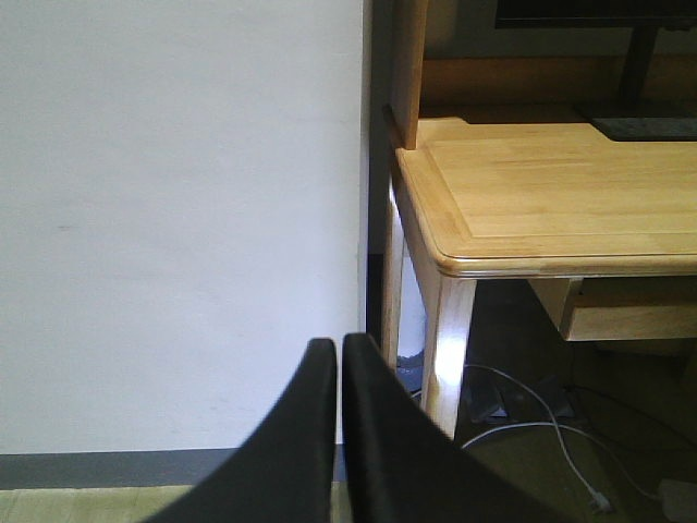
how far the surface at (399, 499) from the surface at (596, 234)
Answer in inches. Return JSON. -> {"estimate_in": 22.2}
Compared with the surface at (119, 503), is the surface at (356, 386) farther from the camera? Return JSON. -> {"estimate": false}
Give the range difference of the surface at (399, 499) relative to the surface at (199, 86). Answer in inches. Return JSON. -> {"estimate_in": -26.0}
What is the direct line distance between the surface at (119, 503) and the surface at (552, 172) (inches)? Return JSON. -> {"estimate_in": 38.5}
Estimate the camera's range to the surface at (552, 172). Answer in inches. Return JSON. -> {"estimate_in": 27.4}
